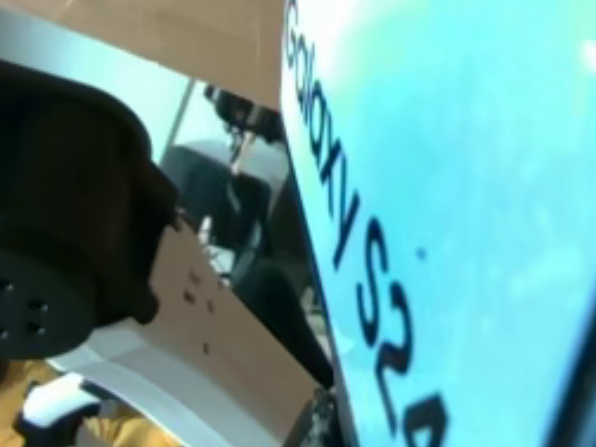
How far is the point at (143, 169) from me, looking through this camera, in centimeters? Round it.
About 32 cm
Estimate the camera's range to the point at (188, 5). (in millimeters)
About 884 mm
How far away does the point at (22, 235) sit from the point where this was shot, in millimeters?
About 268 mm
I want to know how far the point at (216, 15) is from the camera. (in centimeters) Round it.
About 89 cm
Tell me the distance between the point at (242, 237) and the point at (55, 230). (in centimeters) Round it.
About 334 cm
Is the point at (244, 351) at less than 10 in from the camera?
No
